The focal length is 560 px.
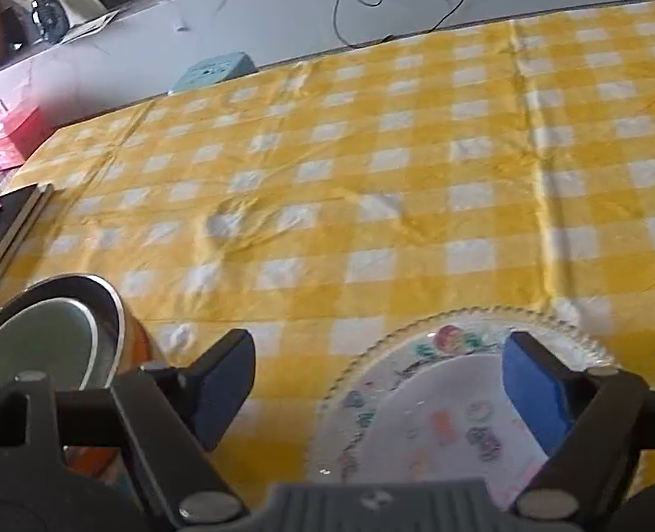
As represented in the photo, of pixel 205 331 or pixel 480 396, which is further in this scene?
pixel 205 331

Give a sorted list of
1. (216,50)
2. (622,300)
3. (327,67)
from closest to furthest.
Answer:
(622,300)
(327,67)
(216,50)

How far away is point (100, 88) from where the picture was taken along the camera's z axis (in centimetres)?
185.7

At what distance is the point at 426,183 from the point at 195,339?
19.3 centimetres

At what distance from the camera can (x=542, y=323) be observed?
0.876ft

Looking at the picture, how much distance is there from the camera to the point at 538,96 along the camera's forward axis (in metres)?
0.434

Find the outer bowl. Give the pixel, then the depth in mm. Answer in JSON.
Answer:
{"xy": [133, 340], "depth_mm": 245}

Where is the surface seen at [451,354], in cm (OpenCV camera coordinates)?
(6.0, 4.4, 27.8)

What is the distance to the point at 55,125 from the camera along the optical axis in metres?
2.008

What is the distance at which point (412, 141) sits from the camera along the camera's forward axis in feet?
1.459

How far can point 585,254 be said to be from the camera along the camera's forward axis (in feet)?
1.012

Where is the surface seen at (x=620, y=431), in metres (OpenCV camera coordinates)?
(0.041, 0.025, 0.073)

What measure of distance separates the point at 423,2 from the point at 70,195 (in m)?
1.248

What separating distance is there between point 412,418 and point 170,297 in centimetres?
21.6

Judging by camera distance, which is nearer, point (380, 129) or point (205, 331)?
point (205, 331)

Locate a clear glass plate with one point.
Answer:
(429,417)

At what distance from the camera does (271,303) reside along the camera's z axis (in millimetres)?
367

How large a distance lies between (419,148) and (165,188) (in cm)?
24.0

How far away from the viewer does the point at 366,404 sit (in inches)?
10.79
